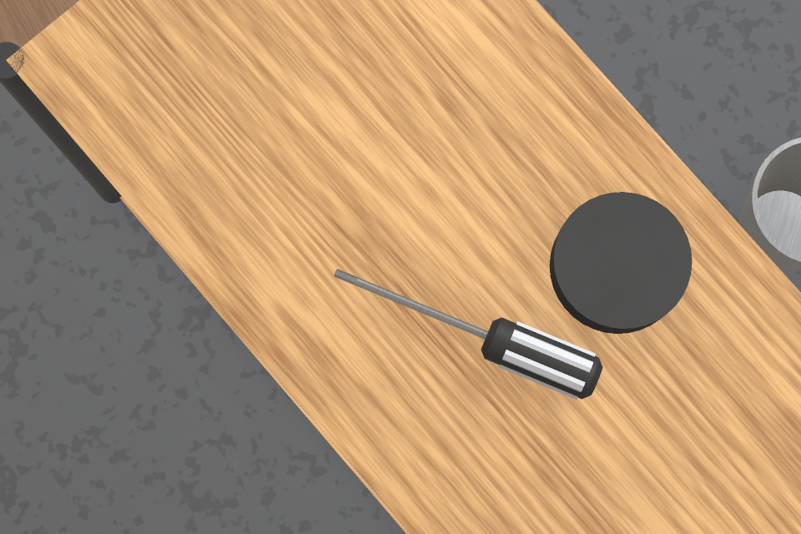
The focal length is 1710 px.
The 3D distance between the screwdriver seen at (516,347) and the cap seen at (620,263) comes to 6 centimetres.
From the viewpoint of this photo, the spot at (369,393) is 75 centimetres away.
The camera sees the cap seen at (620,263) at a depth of 74 centimetres.
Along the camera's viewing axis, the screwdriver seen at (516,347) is 74 centimetres out.
